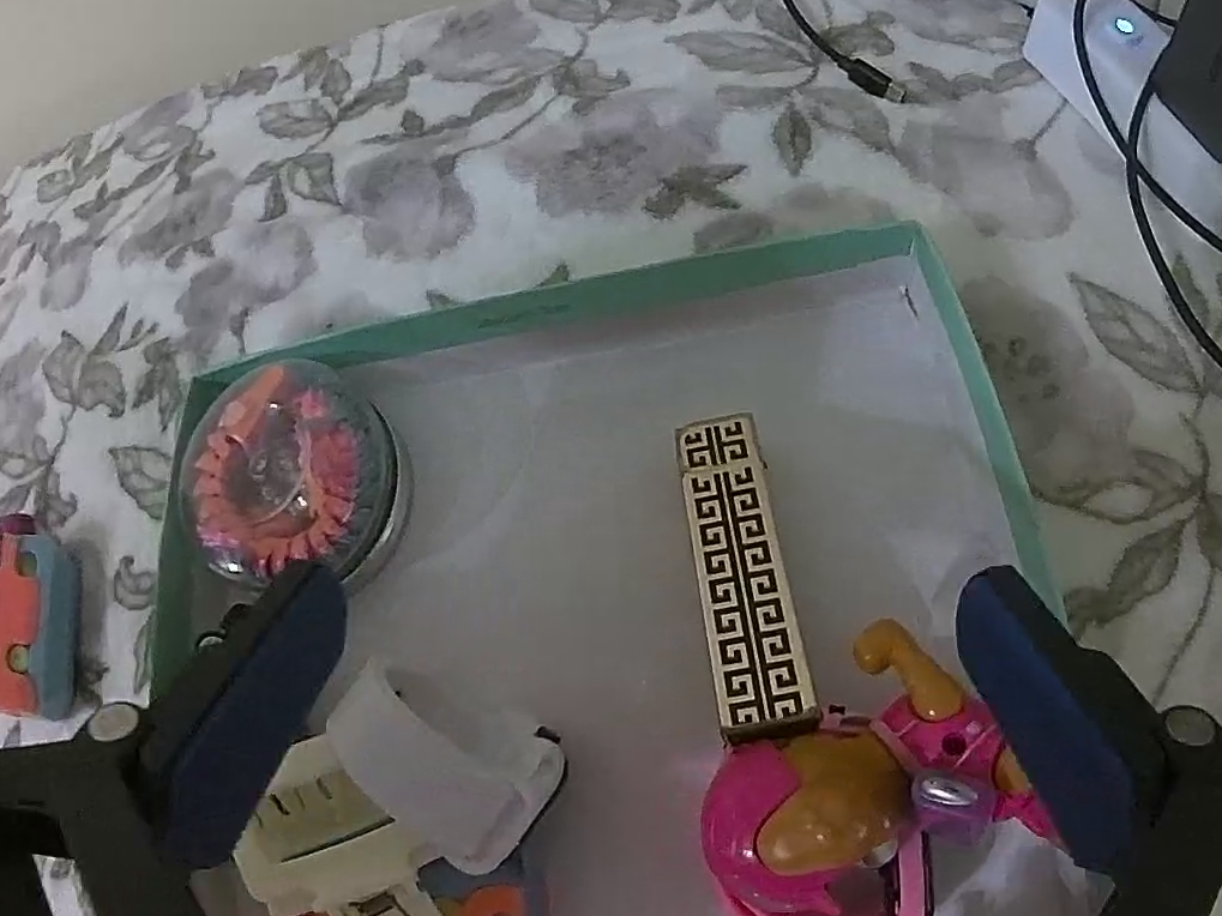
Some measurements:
If this photo were flipped upside down, would the patterned gold bar at pixel <744, 573> appear above the pink toy at pixel <843, 825>? No.
Printing this photo line by line beginning at the top, would the pink toy at pixel <843, 825> start printing earlier than the patterned gold bar at pixel <744, 573>? No.
With col = int(2 * x / width), which index would the pink toy at pixel <843, 825> get, column 1 or column 0? Column 1.
